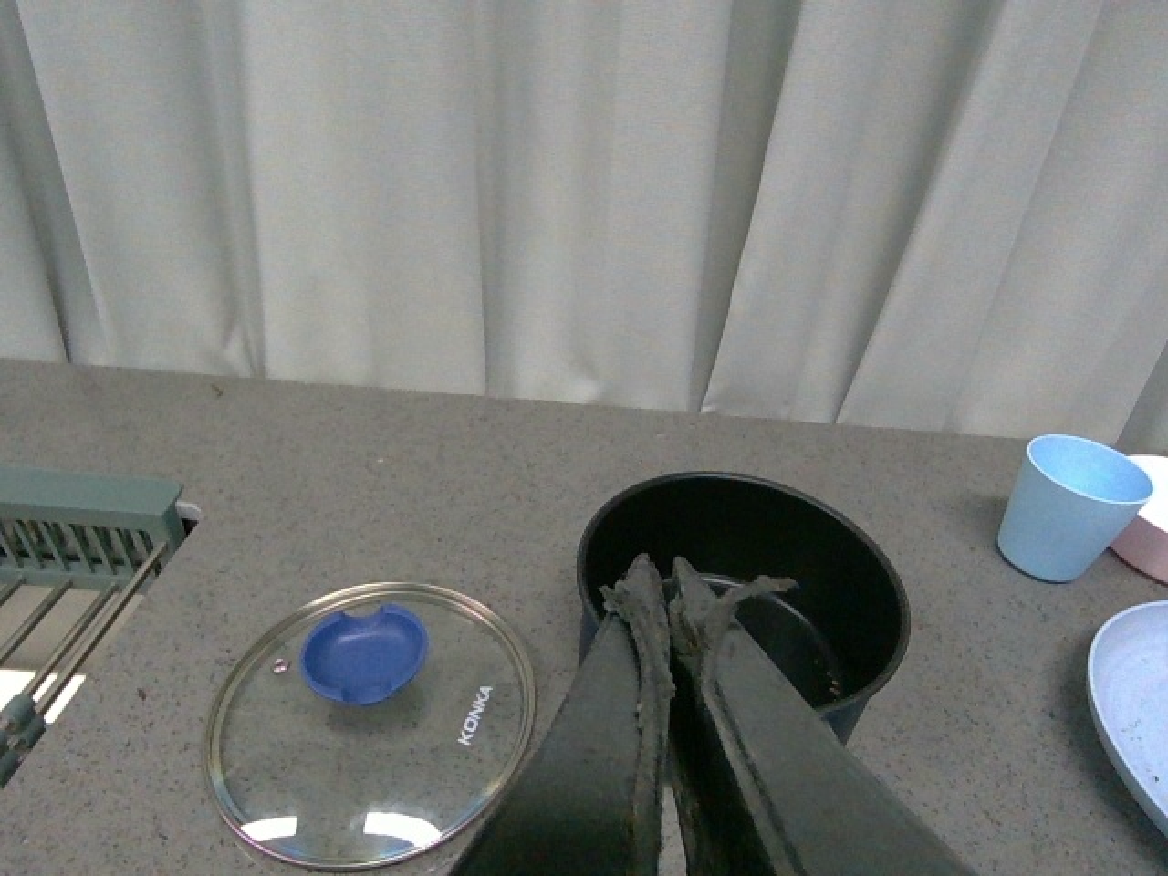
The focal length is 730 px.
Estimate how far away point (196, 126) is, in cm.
55.9
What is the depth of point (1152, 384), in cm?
65.0
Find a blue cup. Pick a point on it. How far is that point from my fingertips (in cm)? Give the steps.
Where the fingertips would meet: at (657, 581), depth ≈ 10.2 cm
Blue cup: at (1048, 539), depth ≈ 49.7 cm
Forward = object depth − fingertip depth = 49.7 − 10.2 = 39.5 cm
Right of the fingertips ≈ 31.0 cm
Down from the fingertips ≈ 4.3 cm
Distance = √(forward² + right² + down²) = √(39.5² + 31.0² + 4.3²) = 50.4 cm
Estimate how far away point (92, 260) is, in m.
0.608
